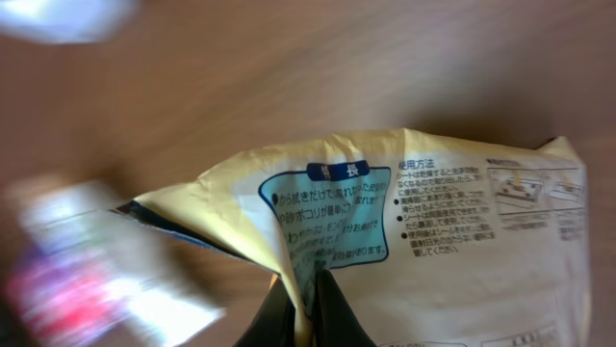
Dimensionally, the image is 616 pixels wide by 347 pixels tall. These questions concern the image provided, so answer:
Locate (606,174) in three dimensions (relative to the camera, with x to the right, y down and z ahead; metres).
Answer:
(0.175, 0.002, 0.180)

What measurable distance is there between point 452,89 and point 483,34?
1.41 inches

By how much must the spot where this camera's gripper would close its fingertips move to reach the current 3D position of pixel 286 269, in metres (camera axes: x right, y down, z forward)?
(-0.004, -0.011, -0.018)

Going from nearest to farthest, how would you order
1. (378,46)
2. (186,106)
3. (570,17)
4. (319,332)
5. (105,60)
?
(319,332) → (570,17) → (378,46) → (186,106) → (105,60)

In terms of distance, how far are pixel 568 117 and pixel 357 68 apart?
0.13 metres

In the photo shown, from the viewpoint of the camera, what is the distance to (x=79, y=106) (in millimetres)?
392

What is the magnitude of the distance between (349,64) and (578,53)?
0.441 ft

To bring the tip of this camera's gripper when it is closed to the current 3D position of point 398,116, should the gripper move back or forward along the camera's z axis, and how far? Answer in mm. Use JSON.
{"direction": "forward", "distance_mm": 129}

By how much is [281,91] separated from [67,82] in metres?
0.31

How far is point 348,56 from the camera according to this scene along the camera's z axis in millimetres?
230

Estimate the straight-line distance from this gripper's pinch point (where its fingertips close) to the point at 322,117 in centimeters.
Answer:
17.5

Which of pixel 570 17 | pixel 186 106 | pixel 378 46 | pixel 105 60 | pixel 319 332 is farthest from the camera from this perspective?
pixel 105 60

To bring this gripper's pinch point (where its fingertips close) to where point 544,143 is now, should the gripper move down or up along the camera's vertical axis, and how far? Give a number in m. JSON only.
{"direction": "up", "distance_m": 0.053}

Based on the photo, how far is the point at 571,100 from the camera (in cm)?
18.0

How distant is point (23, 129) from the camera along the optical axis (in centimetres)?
46.8

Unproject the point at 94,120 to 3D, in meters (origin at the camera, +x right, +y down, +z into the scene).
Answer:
(-0.261, -0.065, 0.384)

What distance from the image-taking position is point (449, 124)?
8.29 inches

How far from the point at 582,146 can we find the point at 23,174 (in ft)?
2.28

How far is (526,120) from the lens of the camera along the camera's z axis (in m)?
0.19

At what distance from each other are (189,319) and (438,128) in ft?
0.97

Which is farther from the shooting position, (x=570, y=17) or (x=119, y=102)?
(x=119, y=102)

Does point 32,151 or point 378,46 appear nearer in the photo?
point 378,46

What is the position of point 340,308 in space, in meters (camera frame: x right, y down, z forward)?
(0.008, 0.030, 0.068)

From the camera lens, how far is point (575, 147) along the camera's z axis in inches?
7.22

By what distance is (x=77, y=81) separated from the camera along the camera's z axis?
383 millimetres

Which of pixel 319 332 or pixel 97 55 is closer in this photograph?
pixel 319 332

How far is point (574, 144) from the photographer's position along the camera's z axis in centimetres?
18.3
